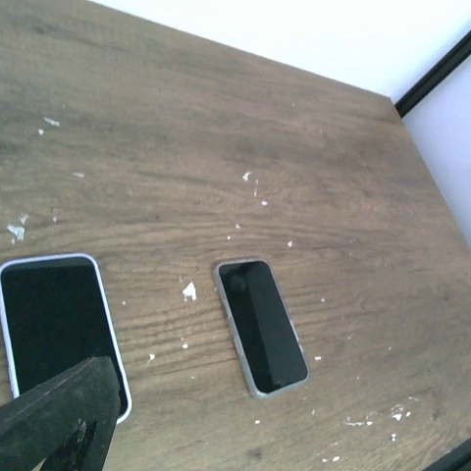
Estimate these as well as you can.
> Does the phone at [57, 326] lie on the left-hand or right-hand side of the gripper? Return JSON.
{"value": "left"}
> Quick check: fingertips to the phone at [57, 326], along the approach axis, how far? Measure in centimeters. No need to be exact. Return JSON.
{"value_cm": 18}
